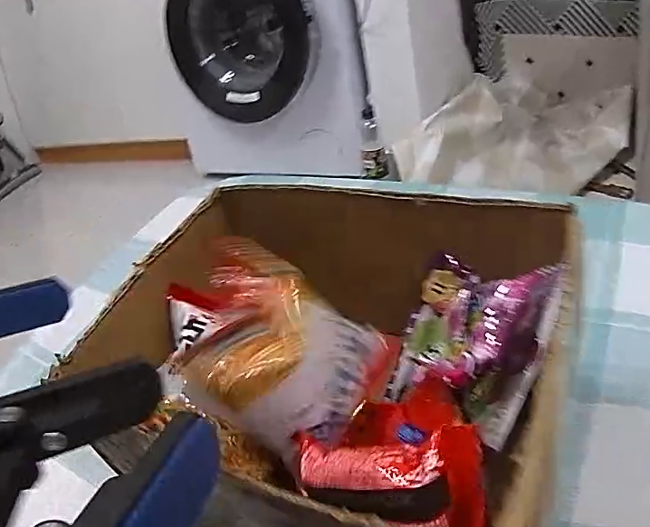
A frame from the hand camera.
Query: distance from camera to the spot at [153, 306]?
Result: About 0.264 metres.
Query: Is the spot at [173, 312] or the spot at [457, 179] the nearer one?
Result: The spot at [173, 312].
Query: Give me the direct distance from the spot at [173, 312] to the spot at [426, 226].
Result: About 0.130 metres.
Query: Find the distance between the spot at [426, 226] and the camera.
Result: About 0.259 metres.
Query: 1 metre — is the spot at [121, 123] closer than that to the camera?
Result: No.
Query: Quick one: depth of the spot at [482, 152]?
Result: About 1.469 metres.
